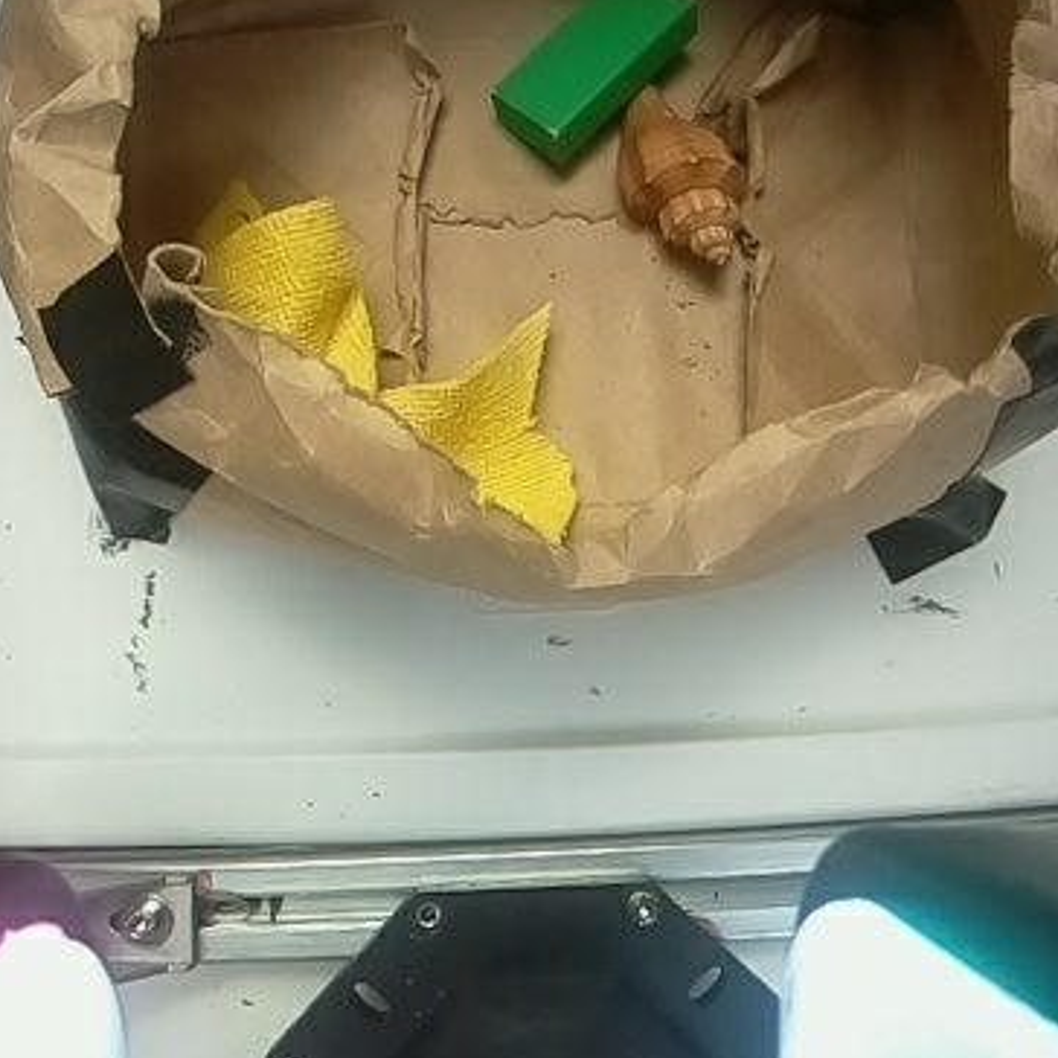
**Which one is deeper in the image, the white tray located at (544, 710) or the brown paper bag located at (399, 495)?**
The white tray

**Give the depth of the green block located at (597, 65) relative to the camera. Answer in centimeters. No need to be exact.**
28 cm

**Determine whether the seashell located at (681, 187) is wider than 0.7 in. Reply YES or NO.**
YES

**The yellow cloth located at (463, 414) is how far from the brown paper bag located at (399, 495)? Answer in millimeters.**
98 mm

